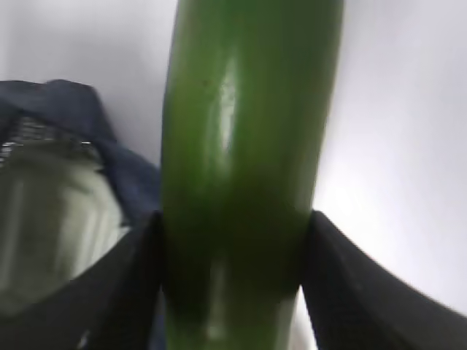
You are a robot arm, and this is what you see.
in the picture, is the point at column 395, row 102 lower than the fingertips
No
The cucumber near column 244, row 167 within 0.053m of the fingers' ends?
Yes
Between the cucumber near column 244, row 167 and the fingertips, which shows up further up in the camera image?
The cucumber near column 244, row 167
